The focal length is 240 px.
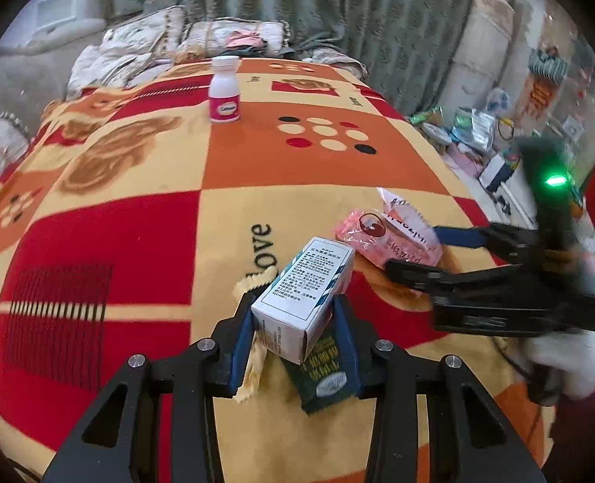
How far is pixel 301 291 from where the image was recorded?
0.107 m

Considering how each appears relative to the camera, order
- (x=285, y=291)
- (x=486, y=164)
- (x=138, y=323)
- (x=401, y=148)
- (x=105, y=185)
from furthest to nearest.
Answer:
(x=486, y=164) → (x=401, y=148) → (x=105, y=185) → (x=138, y=323) → (x=285, y=291)

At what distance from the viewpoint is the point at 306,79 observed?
0.545 m

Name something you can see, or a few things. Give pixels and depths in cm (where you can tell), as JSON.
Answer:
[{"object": "white printed carton", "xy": [304, 305], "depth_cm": 10.0}, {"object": "green wrapper", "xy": [323, 374], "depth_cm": 12.9}, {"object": "yellow wrapper", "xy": [253, 368], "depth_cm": 12.8}, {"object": "pink label", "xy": [225, 108], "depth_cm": 30.3}, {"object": "floor", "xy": [518, 199]}]

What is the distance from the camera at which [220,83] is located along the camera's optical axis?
27.7 cm

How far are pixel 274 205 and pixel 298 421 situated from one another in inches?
7.18

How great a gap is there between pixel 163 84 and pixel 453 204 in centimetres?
69.4

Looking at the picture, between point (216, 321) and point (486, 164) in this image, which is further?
point (486, 164)

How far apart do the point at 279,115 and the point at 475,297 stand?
1.212ft

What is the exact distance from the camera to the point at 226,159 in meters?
0.259

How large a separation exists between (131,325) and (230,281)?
85mm

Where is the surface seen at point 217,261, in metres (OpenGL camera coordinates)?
(-0.063, -0.016, -0.179)

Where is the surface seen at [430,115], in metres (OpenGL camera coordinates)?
(1.122, 1.062, -1.583)

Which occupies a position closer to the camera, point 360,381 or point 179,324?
point 360,381

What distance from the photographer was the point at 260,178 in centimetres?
24.6

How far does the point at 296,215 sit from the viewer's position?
22.0 centimetres

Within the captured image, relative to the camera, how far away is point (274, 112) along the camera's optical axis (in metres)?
0.360

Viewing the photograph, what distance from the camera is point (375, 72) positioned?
155.2 cm
